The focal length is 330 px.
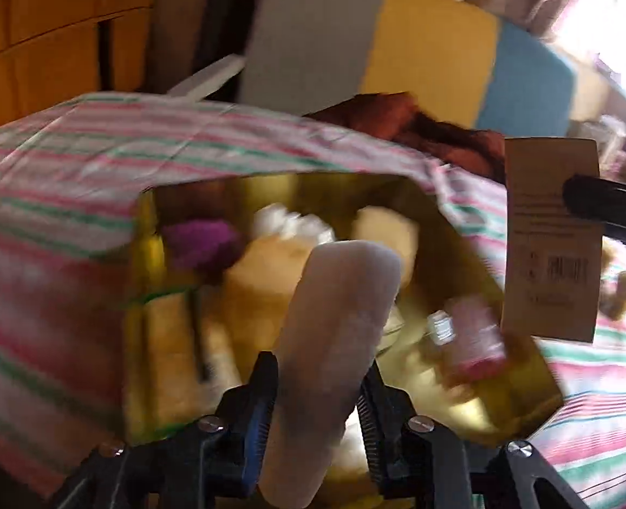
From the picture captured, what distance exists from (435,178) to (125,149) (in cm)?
45.0

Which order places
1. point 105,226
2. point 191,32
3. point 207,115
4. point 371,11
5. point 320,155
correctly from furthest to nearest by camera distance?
point 191,32, point 371,11, point 207,115, point 320,155, point 105,226

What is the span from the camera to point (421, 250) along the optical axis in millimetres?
334

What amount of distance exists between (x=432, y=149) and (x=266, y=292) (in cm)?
52.1

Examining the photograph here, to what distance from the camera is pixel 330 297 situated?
4.16 inches

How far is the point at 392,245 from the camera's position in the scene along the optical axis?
0.282 meters

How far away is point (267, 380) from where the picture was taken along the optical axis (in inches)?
3.90

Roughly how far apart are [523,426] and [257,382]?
235mm

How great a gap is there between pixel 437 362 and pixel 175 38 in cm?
144.8

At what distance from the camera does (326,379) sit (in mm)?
99

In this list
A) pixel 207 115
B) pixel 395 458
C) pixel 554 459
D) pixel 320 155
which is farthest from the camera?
pixel 207 115

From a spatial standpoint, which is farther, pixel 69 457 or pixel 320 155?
pixel 320 155

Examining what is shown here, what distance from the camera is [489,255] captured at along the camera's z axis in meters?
0.362

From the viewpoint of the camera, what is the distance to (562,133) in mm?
903

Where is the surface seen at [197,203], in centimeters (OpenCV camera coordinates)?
(-10.5, -4.8, 29.2)

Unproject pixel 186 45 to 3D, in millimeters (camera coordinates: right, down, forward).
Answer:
(-516, -859, 1101)

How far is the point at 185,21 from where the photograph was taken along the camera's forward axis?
103.7 cm

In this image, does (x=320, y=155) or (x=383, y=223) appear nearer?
(x=383, y=223)

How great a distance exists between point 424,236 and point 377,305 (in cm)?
25.1

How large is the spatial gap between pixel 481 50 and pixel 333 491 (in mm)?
1151

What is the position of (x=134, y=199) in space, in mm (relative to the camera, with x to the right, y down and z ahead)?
(-197, -63, 329)

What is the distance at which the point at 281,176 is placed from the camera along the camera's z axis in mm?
307

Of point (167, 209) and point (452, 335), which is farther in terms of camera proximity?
point (167, 209)
